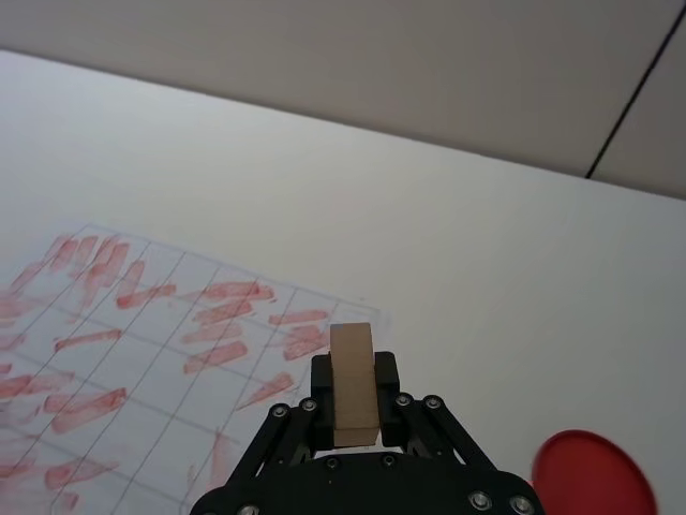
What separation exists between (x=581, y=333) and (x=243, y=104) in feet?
1.281

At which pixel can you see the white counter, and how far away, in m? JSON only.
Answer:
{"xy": [450, 235], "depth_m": 0.354}

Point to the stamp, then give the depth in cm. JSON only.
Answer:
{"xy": [352, 384], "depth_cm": 15.8}

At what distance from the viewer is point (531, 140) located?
39.5cm

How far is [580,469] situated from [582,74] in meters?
0.295

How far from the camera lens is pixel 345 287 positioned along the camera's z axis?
326mm

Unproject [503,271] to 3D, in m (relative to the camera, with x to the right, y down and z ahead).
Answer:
(0.126, 0.011, 0.331)

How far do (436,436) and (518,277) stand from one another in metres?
0.220

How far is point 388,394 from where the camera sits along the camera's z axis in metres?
0.155

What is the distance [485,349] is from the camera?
29.3 centimetres

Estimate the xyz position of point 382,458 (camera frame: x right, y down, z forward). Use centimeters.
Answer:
(1.1, 5.8, 12.2)

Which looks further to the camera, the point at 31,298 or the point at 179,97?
the point at 179,97

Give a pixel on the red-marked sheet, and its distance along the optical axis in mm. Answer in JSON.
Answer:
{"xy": [161, 323], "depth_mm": 309}

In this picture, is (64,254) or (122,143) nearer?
(64,254)

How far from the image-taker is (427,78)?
388 mm

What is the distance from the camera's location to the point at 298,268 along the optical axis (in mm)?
337

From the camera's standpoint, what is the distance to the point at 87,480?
0.830 ft

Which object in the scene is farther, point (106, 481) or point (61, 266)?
point (61, 266)

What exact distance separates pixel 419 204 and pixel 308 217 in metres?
0.100

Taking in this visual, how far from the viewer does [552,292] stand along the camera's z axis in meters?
0.319
